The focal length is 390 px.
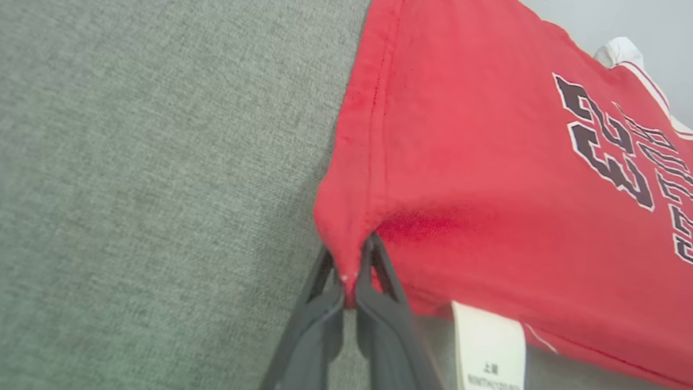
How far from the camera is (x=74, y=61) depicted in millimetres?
116

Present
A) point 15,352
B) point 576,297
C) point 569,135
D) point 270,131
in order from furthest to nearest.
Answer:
point 569,135
point 576,297
point 270,131
point 15,352

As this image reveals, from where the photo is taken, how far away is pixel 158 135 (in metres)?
0.12

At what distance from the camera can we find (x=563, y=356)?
0.16 metres

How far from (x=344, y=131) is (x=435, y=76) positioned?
0.253 feet

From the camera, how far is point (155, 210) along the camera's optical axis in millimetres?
108

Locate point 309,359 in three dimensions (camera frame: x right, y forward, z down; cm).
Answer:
(-0.7, 6.5, 2.9)

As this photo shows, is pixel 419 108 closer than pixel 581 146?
Yes

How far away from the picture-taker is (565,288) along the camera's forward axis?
164mm

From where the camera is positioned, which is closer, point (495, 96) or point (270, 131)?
point (270, 131)

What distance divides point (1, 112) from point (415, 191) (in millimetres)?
126

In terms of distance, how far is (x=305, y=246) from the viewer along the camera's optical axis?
0.12m

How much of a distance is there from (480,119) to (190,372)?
0.17 meters

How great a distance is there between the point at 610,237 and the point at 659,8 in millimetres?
547

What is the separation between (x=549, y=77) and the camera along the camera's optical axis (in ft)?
0.92

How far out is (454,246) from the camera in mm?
147

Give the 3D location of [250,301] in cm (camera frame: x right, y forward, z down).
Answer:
(-2.8, 10.9, 3.1)

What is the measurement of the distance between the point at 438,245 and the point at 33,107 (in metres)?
0.13

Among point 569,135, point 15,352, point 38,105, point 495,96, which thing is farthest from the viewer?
point 569,135

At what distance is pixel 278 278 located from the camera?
0.12 m

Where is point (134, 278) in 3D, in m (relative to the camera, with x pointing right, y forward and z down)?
(-0.056, 0.098, 0.022)

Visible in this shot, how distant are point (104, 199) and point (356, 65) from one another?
0.372 feet

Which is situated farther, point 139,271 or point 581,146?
point 581,146
